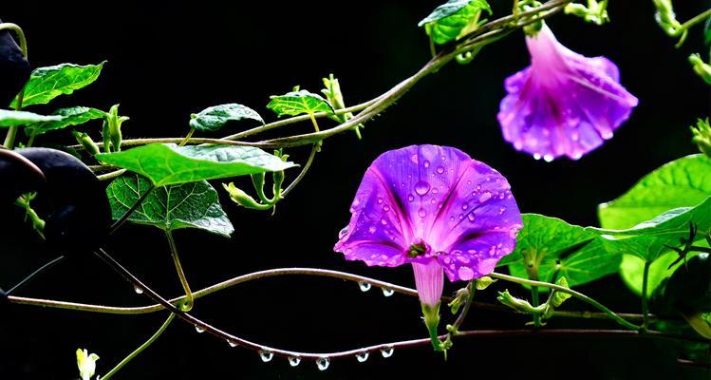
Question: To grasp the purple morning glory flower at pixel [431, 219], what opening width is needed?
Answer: Probably around 2.5 inches.

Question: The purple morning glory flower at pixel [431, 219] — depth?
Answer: Approximately 18.9 inches.

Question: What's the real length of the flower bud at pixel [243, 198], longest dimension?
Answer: It's about 0.8 inches long.

